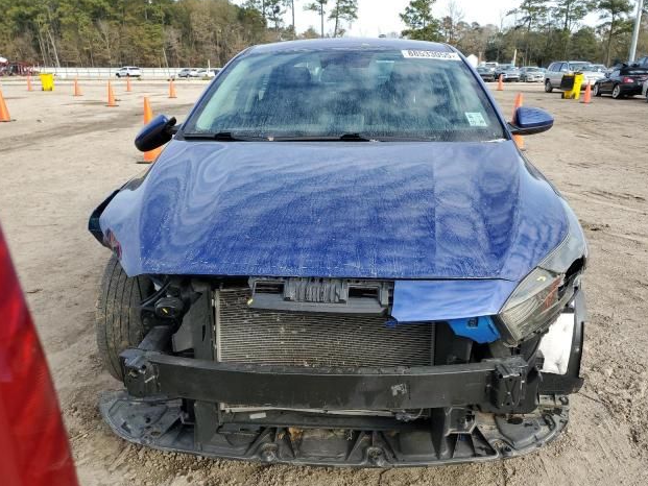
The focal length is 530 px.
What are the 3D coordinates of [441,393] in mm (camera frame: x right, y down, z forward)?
(369, 471, 1654)

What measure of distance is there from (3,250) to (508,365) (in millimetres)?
1451

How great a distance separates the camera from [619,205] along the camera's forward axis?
19.5ft

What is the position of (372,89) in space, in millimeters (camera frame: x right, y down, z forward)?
(270, -866, 2973)

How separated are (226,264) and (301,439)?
0.71 meters

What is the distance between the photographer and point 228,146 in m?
2.57

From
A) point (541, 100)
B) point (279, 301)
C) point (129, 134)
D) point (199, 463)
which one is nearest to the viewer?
point (279, 301)

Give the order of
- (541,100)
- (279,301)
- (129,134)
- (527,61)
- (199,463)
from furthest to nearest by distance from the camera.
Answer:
(527,61), (541,100), (129,134), (199,463), (279,301)

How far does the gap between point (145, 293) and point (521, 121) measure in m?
2.24

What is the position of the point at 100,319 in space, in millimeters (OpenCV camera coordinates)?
(-950, 326, 2260)

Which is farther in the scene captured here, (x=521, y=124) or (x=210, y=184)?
(x=521, y=124)

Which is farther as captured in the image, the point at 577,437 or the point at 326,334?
the point at 577,437

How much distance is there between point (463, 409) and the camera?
5.91 feet

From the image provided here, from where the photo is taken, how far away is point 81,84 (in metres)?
36.6

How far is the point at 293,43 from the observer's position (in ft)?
11.4

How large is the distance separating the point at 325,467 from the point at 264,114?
1.80 m

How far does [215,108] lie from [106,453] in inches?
71.5

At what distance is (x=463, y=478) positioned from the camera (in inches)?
81.7

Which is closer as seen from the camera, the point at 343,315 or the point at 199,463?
the point at 343,315

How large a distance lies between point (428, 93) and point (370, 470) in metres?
1.97

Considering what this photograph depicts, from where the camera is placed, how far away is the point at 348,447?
6.13 feet

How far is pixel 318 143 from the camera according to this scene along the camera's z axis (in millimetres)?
2584

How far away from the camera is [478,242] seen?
1.80m
